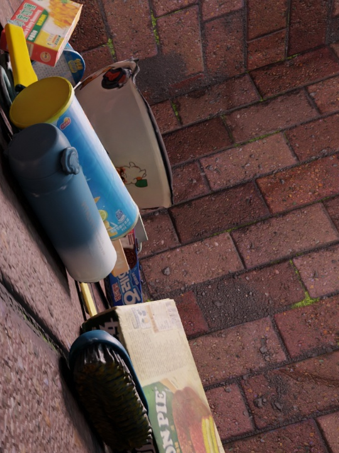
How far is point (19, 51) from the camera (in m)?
0.673
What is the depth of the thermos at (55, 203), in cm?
60.9
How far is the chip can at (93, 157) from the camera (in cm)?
65.6
